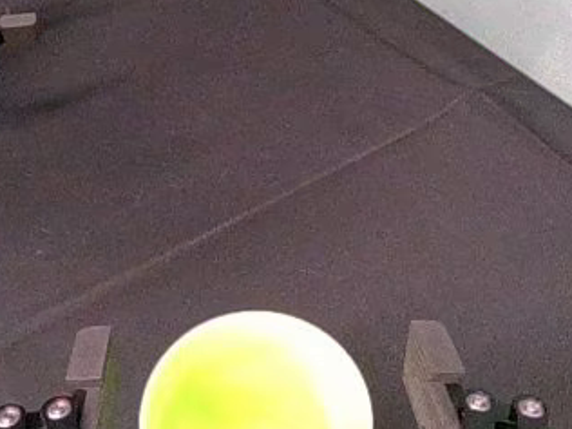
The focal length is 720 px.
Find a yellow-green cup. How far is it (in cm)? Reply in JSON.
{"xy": [254, 406], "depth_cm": 23.4}
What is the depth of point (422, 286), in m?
0.339
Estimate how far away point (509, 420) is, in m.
0.151
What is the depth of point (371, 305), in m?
0.335
